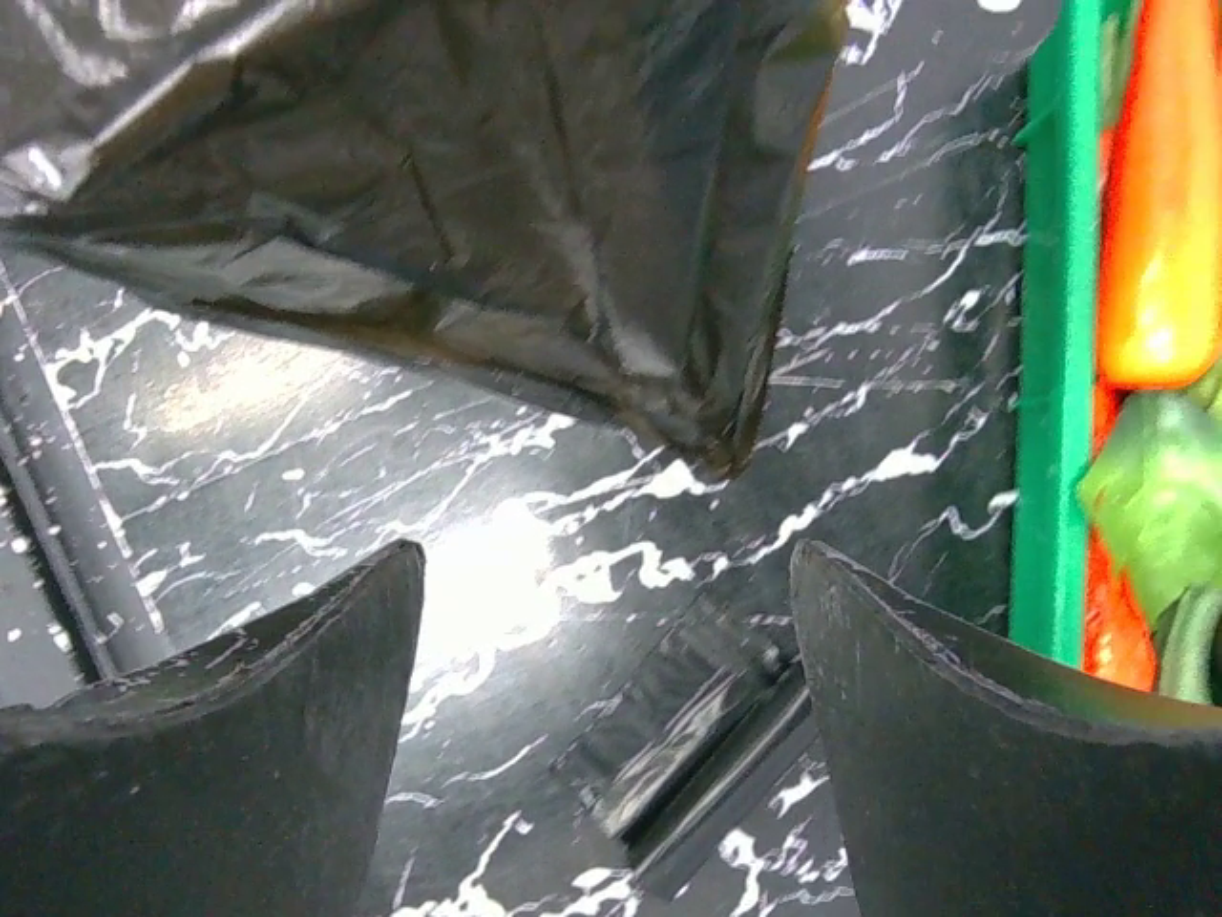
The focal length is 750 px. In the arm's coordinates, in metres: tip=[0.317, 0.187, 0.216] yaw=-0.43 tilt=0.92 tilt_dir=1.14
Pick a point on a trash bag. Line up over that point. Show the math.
Trash bag: pixel (541, 195)
Where the gripper would land: (615, 527)
Error right in the picture: about -0.009 m
Error up in the picture: about 0.055 m
Picture right, in the arm's axes = (cos(yaw), sin(yaw)) = (cos(-0.43), sin(-0.43)) = (0.909, -0.417)
Picture up, in the arm's axes = (-sin(yaw), cos(yaw)) = (0.417, 0.909)
Move = error right * picture right + error up * picture up = -0.009 * (0.909, -0.417) + 0.055 * (0.417, 0.909) = (0.015, 0.054) m
Target = tip + move = (0.317, 0.187) + (0.015, 0.054) = (0.332, 0.241) m
Distance to move = sqrt(0.015^2 + 0.054^2) = 0.056 m
Lined up already (within 0.02 m)? 0.056 >= 0.02, so no
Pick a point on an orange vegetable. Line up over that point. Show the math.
Orange vegetable: pixel (1159, 266)
Where the gripper would land: (615, 527)
Error right in the picture: about 0.206 m
Error up in the picture: about 0.099 m
Picture right, in the arm's axes = (cos(yaw), sin(yaw)) = (cos(-0.43), sin(-0.43)) = (0.909, -0.417)
Picture up, in the arm's axes = (-sin(yaw), cos(yaw)) = (0.417, 0.909)
Move = error right * picture right + error up * picture up = 0.206 * (0.909, -0.417) + 0.099 * (0.417, 0.909) = (0.229, 0.004) m
Target = tip + move = (0.317, 0.187) + (0.229, 0.004) = (0.546, 0.191) m
Distance to move = sqrt(0.229^2 + 0.004^2) = 0.229 m
Lined up already (within 0.02 m)? 0.229 >= 0.02, so no
